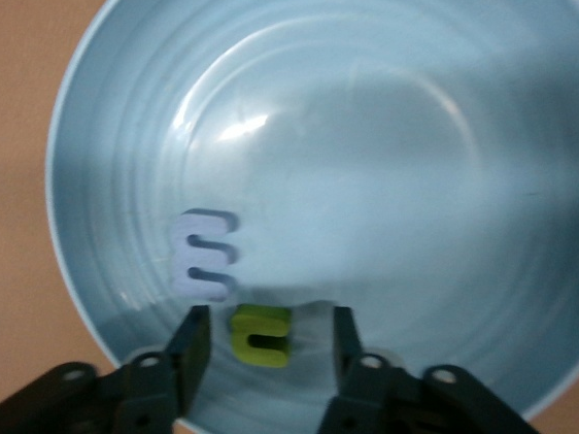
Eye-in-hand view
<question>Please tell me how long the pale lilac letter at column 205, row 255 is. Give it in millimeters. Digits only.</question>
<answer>37</answer>
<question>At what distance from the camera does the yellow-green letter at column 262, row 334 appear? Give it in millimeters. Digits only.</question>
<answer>167</answer>
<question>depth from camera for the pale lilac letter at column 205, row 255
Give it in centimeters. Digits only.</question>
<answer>16</answer>
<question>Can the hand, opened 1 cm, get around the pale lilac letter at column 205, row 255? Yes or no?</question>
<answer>No</answer>
